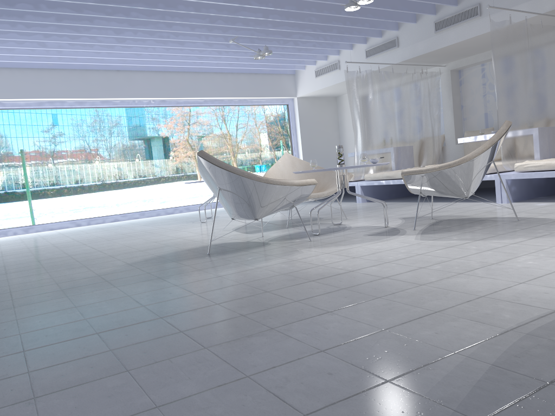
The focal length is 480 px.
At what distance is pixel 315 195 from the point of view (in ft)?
15.6

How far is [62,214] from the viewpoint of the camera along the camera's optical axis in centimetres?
903

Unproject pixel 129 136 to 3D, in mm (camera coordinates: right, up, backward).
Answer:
(-2977, 1442, -9652)

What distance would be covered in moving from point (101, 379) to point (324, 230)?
2970mm

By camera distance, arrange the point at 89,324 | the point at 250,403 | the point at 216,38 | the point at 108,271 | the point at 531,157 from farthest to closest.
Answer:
the point at 216,38 → the point at 531,157 → the point at 108,271 → the point at 89,324 → the point at 250,403

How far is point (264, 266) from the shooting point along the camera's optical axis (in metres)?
2.84

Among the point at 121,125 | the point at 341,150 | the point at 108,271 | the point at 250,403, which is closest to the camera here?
the point at 250,403

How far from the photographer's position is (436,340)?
1.42m

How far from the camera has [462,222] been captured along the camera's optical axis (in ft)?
12.6

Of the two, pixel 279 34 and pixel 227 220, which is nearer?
pixel 227 220

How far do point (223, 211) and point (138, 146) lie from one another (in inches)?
118

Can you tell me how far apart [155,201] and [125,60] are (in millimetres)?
3271

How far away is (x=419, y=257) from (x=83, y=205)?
7983 millimetres

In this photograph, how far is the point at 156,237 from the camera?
4.98m

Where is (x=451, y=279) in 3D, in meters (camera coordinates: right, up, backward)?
(0.76, -0.31, -2.11)

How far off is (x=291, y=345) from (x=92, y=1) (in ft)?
15.4

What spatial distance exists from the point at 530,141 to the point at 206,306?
448cm

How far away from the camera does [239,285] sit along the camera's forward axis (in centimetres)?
240

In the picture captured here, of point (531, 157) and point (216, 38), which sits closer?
point (531, 157)

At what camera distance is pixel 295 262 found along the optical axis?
284 centimetres

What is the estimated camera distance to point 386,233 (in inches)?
143

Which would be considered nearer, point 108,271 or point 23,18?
point 108,271

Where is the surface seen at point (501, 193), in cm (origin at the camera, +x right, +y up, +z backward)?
(229, 15, -491)
